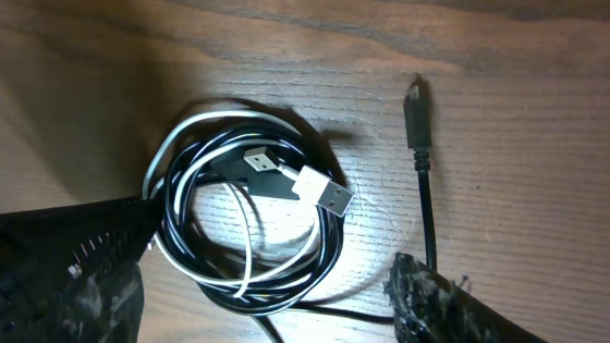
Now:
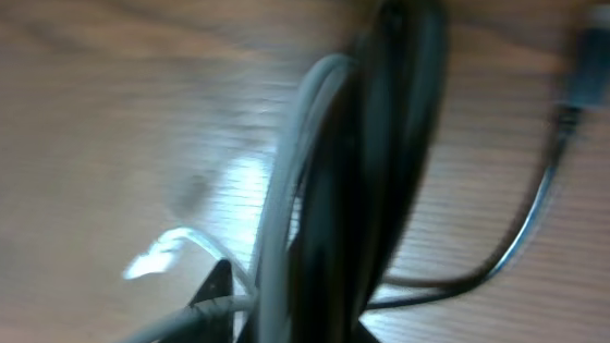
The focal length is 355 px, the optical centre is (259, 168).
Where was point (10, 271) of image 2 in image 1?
hidden
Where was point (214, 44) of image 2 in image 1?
[184, 52]
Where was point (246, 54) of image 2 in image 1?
[209, 60]
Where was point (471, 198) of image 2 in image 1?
[378, 165]
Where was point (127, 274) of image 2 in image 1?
hidden
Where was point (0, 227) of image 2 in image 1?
[18, 202]
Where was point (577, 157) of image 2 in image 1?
[447, 132]
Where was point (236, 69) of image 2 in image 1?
[202, 70]
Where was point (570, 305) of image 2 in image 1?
[455, 244]
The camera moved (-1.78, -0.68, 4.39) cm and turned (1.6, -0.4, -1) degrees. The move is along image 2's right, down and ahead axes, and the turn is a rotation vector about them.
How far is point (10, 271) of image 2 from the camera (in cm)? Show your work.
Match in image 1: hidden, so can't triangulate
Estimated depth ≈ 22.1 cm
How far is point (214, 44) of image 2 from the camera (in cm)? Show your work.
Match in image 1: (184, 52)
Lens distortion: small
Without the rotation = (184, 52) rotated by (-1.6, 0.4, 1) degrees = (189, 62)
Parallax in x = 189 − 214 = -25 px
Pixels from centre = 189 − 259 = -70 px
Depth = (focal length × move right − pixels from centre × move ahead) / parallax = (355 × (-1.78) − (-70) × 4.39) / (-25) = (-631.9 − (-307.3)) / (-25) = -324.6 / (-25) = 13.0 cm
